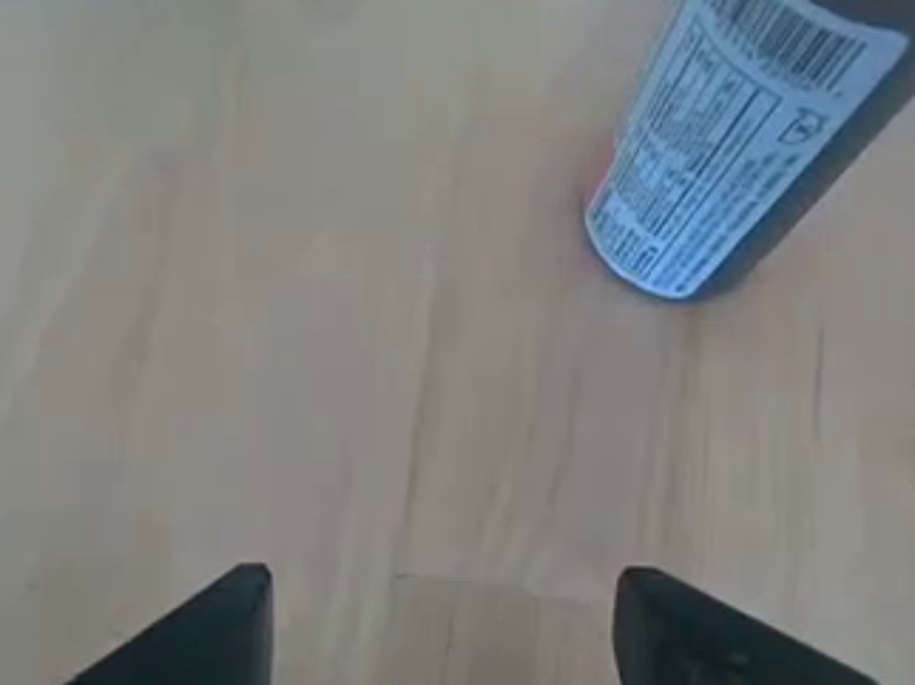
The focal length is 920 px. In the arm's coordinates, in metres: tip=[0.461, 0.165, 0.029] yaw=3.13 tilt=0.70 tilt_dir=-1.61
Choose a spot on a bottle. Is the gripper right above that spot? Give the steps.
Bottle: pixel (771, 89)
Going straight down, the gripper lands at: (415, 657)
Error right in the picture ≈ 0.041 m
Error up in the picture ≈ 0.063 m
Picture right, in the arm's axes = (cos(yaw), sin(yaw)) = (cos(3.13), sin(3.13)) = (-1.000, 0.012)
Picture up, in the arm's axes = (-sin(yaw), cos(yaw)) = (-0.012, -1.000)
Move = error right × picture right + error up × picture up = 0.041 × (-1.000, 0.012) + 0.063 × (-0.012, -1.000) = (-0.042, -0.063) m
Goal = tip + move = (0.461, 0.165) + (-0.042, -0.063) = (0.419, 0.102) m
Length of the move = √((-0.042)² + (-0.063)²) = 0.076 m
Lined up (within 0.02 m)? 0.076 ≥ 0.02, so no
